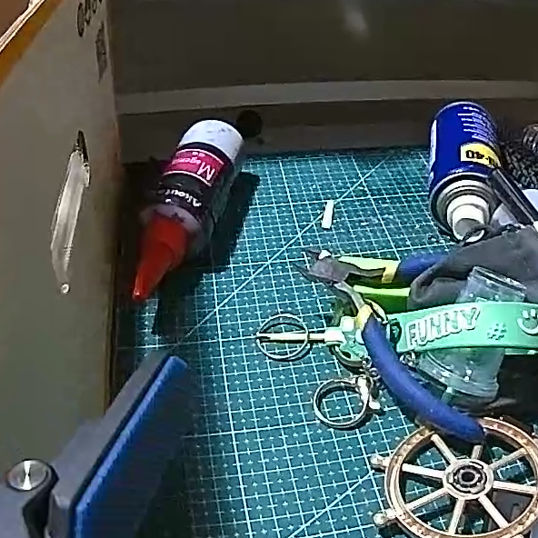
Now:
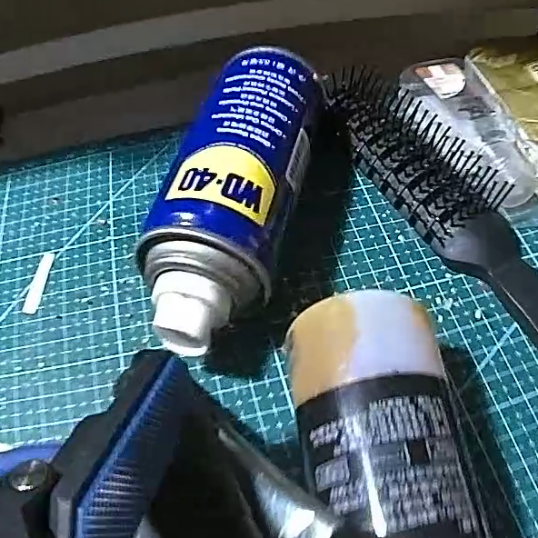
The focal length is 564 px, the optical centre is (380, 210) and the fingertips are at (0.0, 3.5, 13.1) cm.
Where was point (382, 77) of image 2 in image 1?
[513, 130]
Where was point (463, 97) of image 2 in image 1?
out of view
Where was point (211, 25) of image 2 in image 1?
[408, 90]
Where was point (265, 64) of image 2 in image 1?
[469, 110]
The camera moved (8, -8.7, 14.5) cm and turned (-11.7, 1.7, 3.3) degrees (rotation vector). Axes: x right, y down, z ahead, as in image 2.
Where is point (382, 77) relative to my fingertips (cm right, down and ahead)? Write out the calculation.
In image 1: (513, 130)
Lens distortion: small
Corrected for the turn = (513, 130) rotated by (11.7, -1.7, -3.3) degrees = (494, 1)
Parallax in x = 494 - 382 = 112 px
Pixels from centre = 494 - 380 = 114 px
Depth = (focal length · move right - pixels from centre · move ahead) / parallax = (564 · 8 - 114 · 14.5) / 112 = (4512 - 1653) / 112 = 2859 / 112 = 25.5 cm
Right of the camera = (x - centre x) · depth / focal length = (382 - 380) · 25.5 / 564 = 0.1 cm
Down from the camera = (y - centre y) · depth / focal length = (77 - 210) · 25.5 / 564 = -6.0 cm
Offset = (right, down, depth) - fingertips = (0.1, -6.0, 25.5) - (0.0, 3.5, 13.1) = (0.1, -9.5, 12.4) cm
Between the fingers? no
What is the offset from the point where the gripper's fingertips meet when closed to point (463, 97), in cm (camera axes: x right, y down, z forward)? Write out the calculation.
In image 1: out of view, so can't triangulate
Depth by eye ≈ 23.1 cm
Right of the camera = (x - centre x) · depth / focal length = (463 - 380) · 23.1 / 564 = 3.4 cm
Down from the camera = (y - centre y) · depth / focal length = (97 - 210) · 23.1 / 564 = -4.6 cm
Offset = (right, down, depth) - fingertips = (3.4, -4.6, 23.1) - (0.0, 3.5, 13.1) = (3.4, -8.1, 10.0) cm
Between the fingers? no
